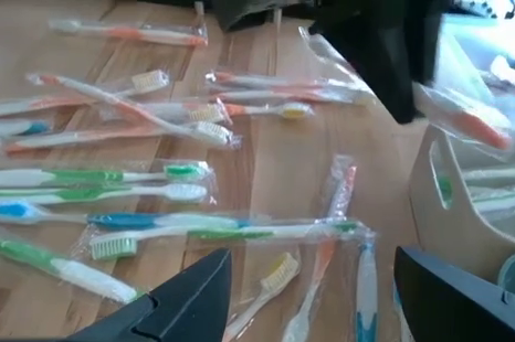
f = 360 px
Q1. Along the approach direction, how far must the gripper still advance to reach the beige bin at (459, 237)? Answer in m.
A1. 0.103 m

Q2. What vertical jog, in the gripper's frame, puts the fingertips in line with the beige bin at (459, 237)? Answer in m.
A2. down 0.044 m

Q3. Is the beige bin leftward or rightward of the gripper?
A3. right

